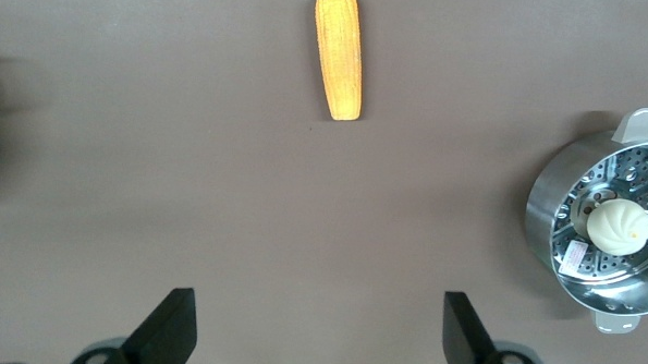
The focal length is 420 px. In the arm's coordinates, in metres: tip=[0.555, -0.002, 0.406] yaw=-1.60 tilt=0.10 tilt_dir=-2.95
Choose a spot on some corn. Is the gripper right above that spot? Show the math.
Corn: pixel (334, 7)
Going straight down, the gripper lands at: (333, 129)
Error right in the image ≈ 0.006 m
Error up in the image ≈ 0.150 m
Image right, in the arm's axes = (cos(yaw), sin(yaw)) = (cos(-1.60), sin(-1.60)) = (-0.029, -1.000)
Image up, in the arm's axes = (-sin(yaw), cos(yaw)) = (1.000, -0.029)
Move = error right × image right + error up × image up = 0.006 × (-0.029, -1.000) + 0.150 × (1.000, -0.029) = (0.150, -0.010) m
Target = tip + move = (0.555, -0.002) + (0.150, -0.010) = (0.705, -0.012) m
Length of the move = √(0.150² + (-0.010)²) = 0.150 m
Lined up (within 0.02 m)? 0.150 ≥ 0.02, so no
